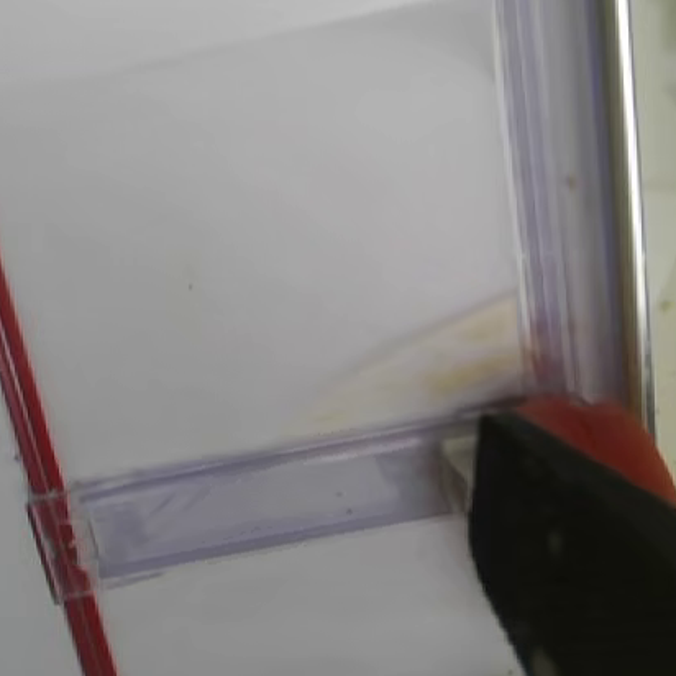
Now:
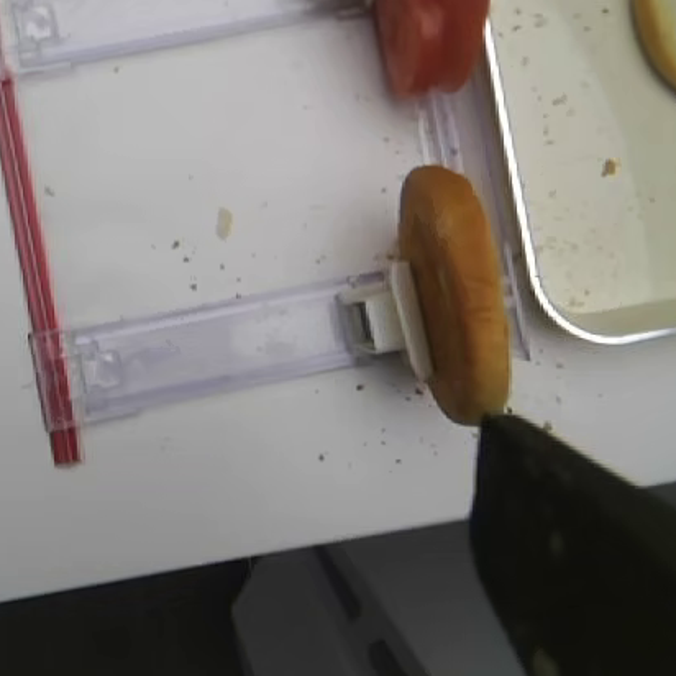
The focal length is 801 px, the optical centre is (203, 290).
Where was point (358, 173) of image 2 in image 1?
[484, 661]
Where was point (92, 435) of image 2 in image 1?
out of view
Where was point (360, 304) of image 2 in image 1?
out of view
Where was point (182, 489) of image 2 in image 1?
out of view
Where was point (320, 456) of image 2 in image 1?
out of view
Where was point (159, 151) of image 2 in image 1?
[261, 647]
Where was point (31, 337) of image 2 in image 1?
out of view
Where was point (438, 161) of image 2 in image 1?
hidden
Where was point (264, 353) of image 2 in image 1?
out of view
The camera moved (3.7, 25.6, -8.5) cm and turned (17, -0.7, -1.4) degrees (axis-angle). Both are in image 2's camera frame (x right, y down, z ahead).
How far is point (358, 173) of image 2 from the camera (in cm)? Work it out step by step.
In image 1: (484, 661)
Lens distortion: small
Without the rotation = (484, 661) rotated by (-17, 0.7, 1.4) degrees = (544, 1020)
Disparity in y = 1020 - 173 = 847 px
Pixels from centre = 1020 - 290 = 730 px
Depth = (focal length * move down - pixels from centre * move ahead) / disparity = (801 * 25.6 - 730 * (-8.5)) / 847 = (20505.6 - (-6205)) / 847 = 26710.6 / 847 = 31.5 cm
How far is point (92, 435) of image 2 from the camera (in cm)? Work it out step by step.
In image 1: out of view, so can't triangulate
Estimated depth ≈ 31.7 cm
